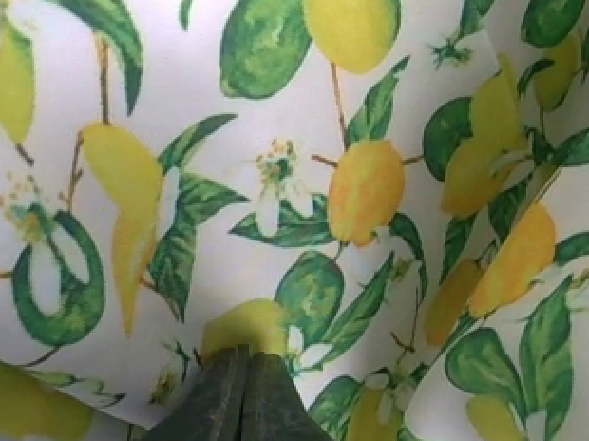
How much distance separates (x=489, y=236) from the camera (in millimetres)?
170

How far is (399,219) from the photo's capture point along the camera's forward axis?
0.154 m

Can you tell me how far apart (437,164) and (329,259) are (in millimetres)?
32

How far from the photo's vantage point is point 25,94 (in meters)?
0.099

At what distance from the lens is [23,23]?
97 mm

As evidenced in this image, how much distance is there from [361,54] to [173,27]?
38mm

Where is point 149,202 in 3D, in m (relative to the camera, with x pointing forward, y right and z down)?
(0.117, -0.023, -0.003)

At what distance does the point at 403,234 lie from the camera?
156 mm

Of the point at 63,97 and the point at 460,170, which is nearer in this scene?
the point at 63,97

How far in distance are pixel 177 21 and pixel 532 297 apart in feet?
0.231

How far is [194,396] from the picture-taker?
0.369 ft

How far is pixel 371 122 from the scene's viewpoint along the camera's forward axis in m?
0.141

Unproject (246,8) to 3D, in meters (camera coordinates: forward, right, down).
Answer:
(0.117, -0.008, -0.032)

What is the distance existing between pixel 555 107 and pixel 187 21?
0.308ft

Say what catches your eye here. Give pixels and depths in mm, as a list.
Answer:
- lemon-print skirt (424, 158): 153 mm

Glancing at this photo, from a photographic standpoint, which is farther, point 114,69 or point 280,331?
point 280,331

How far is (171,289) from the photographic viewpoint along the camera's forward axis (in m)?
0.124

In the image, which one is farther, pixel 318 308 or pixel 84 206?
pixel 318 308
